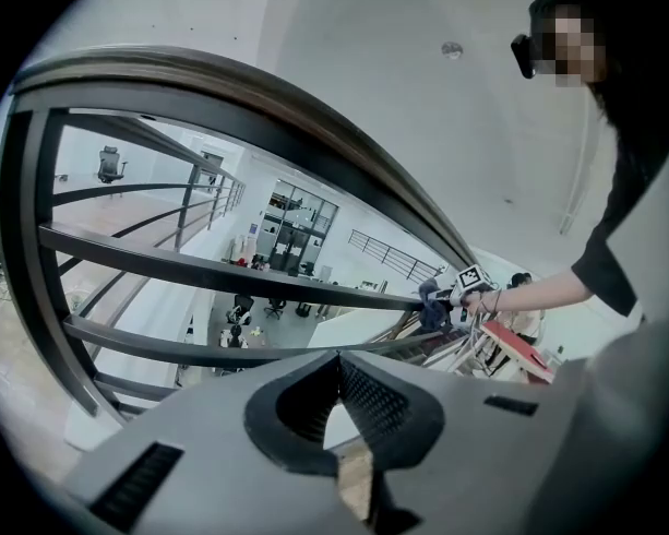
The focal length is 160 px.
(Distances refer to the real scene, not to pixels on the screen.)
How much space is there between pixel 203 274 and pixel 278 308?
5.684 meters

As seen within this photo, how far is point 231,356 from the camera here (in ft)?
0.913

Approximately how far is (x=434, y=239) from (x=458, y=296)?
16.9cm

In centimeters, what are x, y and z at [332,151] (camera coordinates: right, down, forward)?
(-0.3, -15.0, 18.8)

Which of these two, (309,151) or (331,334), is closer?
(309,151)

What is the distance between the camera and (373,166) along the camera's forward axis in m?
0.217

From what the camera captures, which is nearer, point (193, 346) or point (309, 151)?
point (309, 151)

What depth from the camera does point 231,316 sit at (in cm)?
380.7

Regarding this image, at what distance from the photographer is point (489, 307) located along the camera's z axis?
0.325 m

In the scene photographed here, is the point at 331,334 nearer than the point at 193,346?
No

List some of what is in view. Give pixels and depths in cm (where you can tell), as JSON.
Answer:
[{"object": "cloth", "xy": [432, 304], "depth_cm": 46.0}, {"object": "handrail", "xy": [279, 103]}]

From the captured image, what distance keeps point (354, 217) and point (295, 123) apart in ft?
27.748

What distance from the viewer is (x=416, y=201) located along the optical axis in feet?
0.929

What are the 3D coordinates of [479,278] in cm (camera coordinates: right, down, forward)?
(37.9, 3.0, 34.8)

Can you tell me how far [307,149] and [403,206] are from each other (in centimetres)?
19.6

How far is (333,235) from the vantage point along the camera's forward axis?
27.785 ft

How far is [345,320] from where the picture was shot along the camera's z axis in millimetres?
2787

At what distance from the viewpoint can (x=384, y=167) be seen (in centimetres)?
22.4
